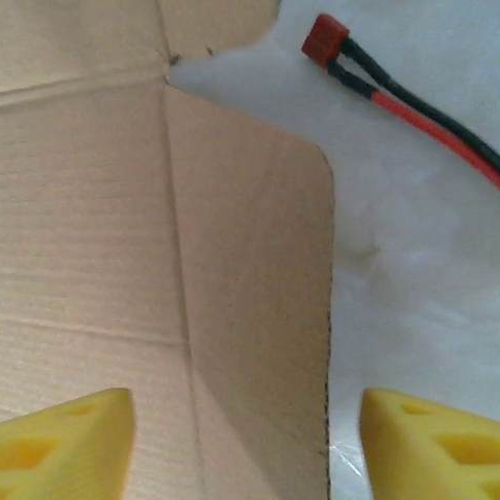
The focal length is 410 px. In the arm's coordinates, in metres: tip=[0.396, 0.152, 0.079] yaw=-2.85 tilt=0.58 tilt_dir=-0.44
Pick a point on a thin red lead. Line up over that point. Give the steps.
Thin red lead: at (322, 46)
Going straight down, the gripper lands at: (325, 335)
Gap right in the image ~ 0.001 m
Gap up in the image ~ 0.101 m
Image right, in the arm's axes = (cos(yaw), sin(yaw)) = (cos(-2.85), sin(-2.85)) = (-0.958, -0.287)
Image up, in the arm's axes = (-sin(yaw), cos(yaw)) = (0.287, -0.958)
Move = gap right * image right + gap up * image up = 0.001 * (-0.958, -0.287) + 0.101 * (0.287, -0.958) = (0.028, -0.097) m
Goal = tip + move = (0.396, 0.152) + (0.028, -0.097) = (0.424, 0.055) m
Length of the move = sqrt(0.028**2 + (-0.097)**2) = 0.101 m
Lined up already (within 0.02 m)? 0.101 >= 0.02, so no
